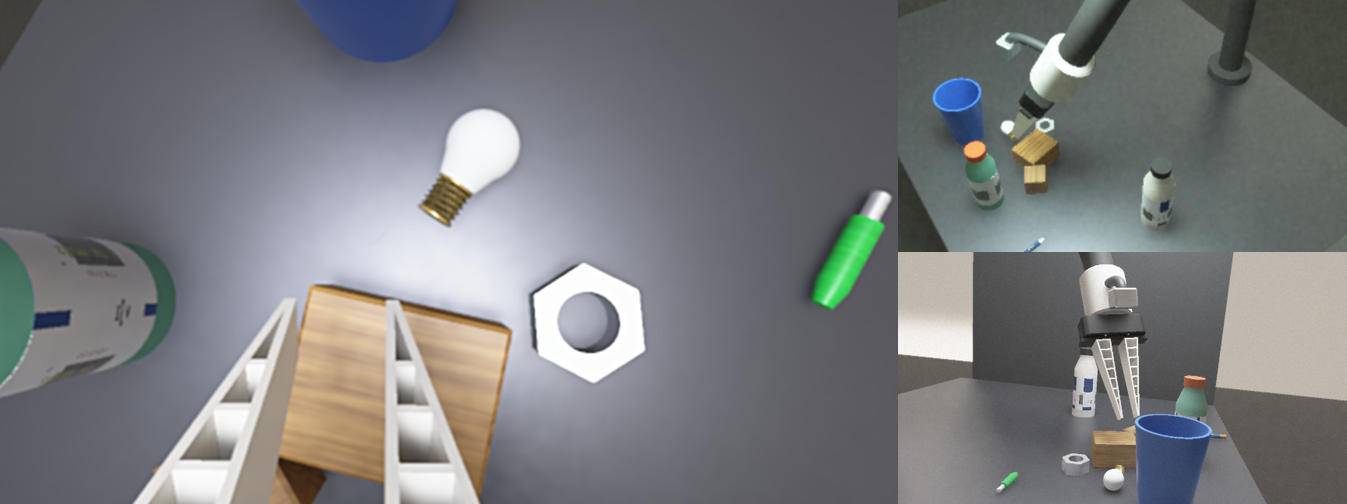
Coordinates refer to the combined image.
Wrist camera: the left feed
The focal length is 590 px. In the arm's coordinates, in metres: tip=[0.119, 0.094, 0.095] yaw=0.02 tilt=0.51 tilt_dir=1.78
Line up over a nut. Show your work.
Nut: pixel (616, 333)
Where the gripper would land: (362, 318)
Offset right in the picture ≈ 0.080 m
Offset up in the picture ≈ -0.004 m
Picture right, in the arm's axes = (cos(yaw), sin(yaw)) = (cos(0.02), sin(0.02)) = (1.000, 0.020)
Picture up, in the arm's axes = (-sin(yaw), cos(yaw)) = (-0.020, 1.000)
Move = offset right · picture right + offset up · picture up = 0.080 · (1.000, 0.020) + (-0.004) · (-0.020, 1.000) = (0.080, -0.002) m
Target = tip + move = (0.119, 0.094) + (0.080, -0.002) = (0.199, 0.092) m
Length of the move = √(0.080² + (-0.002)²) = 0.080 m
Lined up before the move (within 0.02 m)? 0.080 ≥ 0.02, so no
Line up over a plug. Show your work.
Plug: pixel (850, 252)
Where the gripper would land: (362, 318)
Offset right in the picture ≈ 0.154 m
Offset up in the picture ≈ 0.023 m
Picture right, in the arm's axes = (cos(yaw), sin(yaw)) = (cos(0.02), sin(0.02)) = (1.000, 0.020)
Picture up, in the arm's axes = (-sin(yaw), cos(yaw)) = (-0.020, 1.000)
Move = offset right · picture right + offset up · picture up = 0.154 · (1.000, 0.020) + 0.023 · (-0.020, 1.000) = (0.154, 0.026) m
Target = tip + move = (0.119, 0.094) + (0.154, 0.026) = (0.273, 0.120) m
Length of the move = √(0.154² + 0.026²) = 0.156 m
Lined up before the move (within 0.02 m)? 0.156 ≥ 0.02, so no
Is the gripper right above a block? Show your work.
Block: pixel (354, 381)
Where the gripper would land: (362, 318)
Offset right in the picture ≈ -0.002 m
Offset up in the picture ≈ -0.018 m
Picture right, in the arm's axes = (cos(yaw), sin(yaw)) = (cos(0.02), sin(0.02)) = (1.000, 0.020)
Picture up, in the arm's axes = (-sin(yaw), cos(yaw)) = (-0.020, 1.000)
Move = offset right · picture right + offset up · picture up = -0.002 · (1.000, 0.020) + (-0.018) · (-0.020, 1.000) = (-0.002, -0.018) m
Target = tip + move = (0.119, 0.094) + (-0.002, -0.018) = (0.117, 0.076) m
Length of the move = √((-0.002)² + (-0.018)²) = 0.018 m
Lined up (within 0.02 m)? 0.018 < 0.02, so yes
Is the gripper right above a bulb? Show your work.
Bulb: pixel (471, 161)
Where the gripper would land: (362, 318)
Offset right in the picture ≈ 0.033 m
Offset up in the picture ≈ 0.051 m
Picture right, in the arm's axes = (cos(yaw), sin(yaw)) = (cos(0.02), sin(0.02)) = (1.000, 0.020)
Picture up, in the arm's axes = (-sin(yaw), cos(yaw)) = (-0.020, 1.000)
Move = offset right · picture right + offset up · picture up = 0.033 · (1.000, 0.020) + 0.051 · (-0.020, 1.000) = (0.032, 0.052) m
Target = tip + move = (0.119, 0.094) + (0.032, 0.052) = (0.151, 0.146) m
Length of the move = √(0.032² + 0.052²) = 0.061 m
Lined up (within 0.02 m)? 0.061 ≥ 0.02, so no
